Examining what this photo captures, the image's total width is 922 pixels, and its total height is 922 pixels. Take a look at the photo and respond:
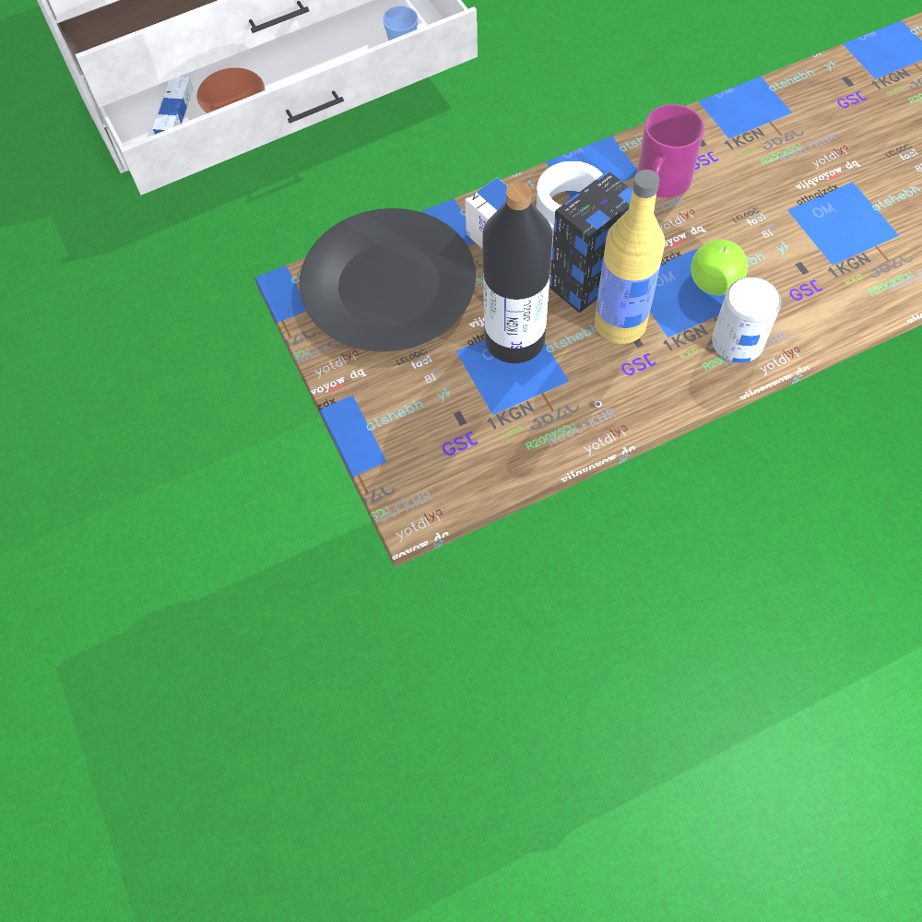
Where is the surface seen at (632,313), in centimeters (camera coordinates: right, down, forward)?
(23.6, -20.4, 144.3)

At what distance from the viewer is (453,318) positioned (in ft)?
4.975

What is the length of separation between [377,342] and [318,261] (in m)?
0.175

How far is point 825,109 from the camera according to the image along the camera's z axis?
1.704 metres

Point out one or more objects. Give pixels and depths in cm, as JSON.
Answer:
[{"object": "can", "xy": [746, 319], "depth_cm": 139.6}, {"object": "mug", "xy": [668, 159], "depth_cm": 155.6}]

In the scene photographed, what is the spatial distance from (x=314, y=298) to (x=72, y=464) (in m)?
0.943

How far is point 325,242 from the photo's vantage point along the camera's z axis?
1.588 meters

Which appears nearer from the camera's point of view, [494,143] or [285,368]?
[285,368]

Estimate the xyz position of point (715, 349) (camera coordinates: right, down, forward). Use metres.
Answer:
(0.364, -0.159, 1.501)

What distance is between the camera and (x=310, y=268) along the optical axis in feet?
5.141

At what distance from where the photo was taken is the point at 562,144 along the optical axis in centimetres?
258.7

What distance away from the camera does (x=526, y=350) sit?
4.842 ft

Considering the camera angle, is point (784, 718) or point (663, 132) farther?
point (784, 718)

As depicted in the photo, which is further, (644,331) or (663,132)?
(663,132)

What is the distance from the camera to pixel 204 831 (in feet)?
6.148

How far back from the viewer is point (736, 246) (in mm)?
1499

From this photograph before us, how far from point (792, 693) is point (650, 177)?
1111 mm

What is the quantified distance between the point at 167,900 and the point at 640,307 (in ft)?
4.249
